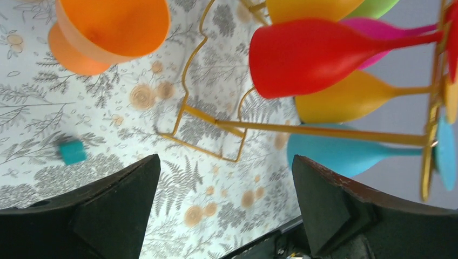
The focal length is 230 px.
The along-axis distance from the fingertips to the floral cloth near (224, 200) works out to 123 millimeters.
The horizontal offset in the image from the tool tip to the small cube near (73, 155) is 193 millimeters to the left.
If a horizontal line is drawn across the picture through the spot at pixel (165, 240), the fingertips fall above it.
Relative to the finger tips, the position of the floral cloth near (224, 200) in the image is lower.
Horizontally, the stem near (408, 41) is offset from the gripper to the right.
